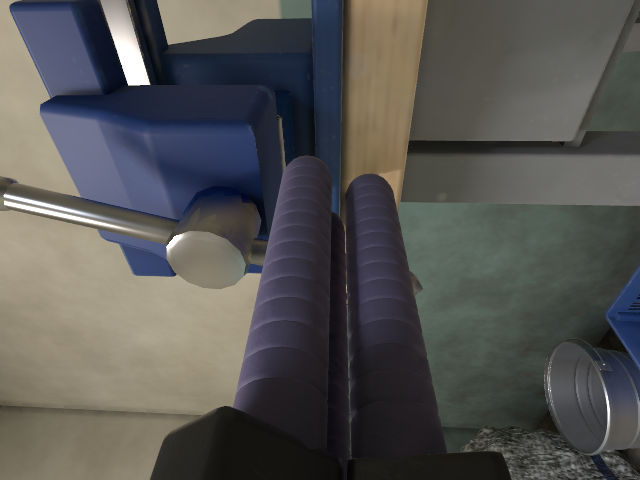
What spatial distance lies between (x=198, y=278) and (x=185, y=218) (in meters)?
0.023

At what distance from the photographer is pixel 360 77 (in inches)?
7.46

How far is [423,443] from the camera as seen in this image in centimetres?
6.2

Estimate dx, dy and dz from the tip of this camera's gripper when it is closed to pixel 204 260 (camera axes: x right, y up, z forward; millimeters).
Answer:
(-45, -25, -7)

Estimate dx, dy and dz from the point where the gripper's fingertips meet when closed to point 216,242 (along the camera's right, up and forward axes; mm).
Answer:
(-39, -19, -13)

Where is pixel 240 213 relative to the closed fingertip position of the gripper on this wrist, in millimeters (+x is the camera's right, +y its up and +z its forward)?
(-34, -8, -1)

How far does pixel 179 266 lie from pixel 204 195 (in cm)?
2.8

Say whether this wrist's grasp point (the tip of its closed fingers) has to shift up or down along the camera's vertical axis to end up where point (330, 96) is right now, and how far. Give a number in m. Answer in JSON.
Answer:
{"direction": "up", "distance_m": 0.055}

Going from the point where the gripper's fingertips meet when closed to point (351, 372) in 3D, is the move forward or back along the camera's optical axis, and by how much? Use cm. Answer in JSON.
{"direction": "back", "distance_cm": 6.1}

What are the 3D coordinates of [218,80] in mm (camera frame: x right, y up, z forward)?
(-56, 87, 207)

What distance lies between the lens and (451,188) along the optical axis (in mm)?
293

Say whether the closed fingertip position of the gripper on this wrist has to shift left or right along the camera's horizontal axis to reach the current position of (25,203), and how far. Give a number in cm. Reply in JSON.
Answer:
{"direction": "left", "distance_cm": 10.6}

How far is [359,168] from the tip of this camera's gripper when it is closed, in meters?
0.087

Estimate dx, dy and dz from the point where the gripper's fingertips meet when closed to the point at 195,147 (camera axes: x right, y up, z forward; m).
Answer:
(-0.051, 0.016, -0.001)

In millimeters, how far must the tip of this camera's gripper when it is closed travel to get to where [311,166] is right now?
22

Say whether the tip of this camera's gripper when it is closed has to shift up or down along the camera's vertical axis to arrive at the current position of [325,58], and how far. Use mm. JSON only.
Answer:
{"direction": "up", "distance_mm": 68}

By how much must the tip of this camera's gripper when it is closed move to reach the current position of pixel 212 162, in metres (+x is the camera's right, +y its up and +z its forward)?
(-0.045, 0.011, 0.003)

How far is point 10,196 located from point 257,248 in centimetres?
8.5

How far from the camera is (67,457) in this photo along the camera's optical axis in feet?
5.448

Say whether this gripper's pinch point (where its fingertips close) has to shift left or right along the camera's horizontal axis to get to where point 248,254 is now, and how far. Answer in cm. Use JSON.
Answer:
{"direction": "left", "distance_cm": 3.0}
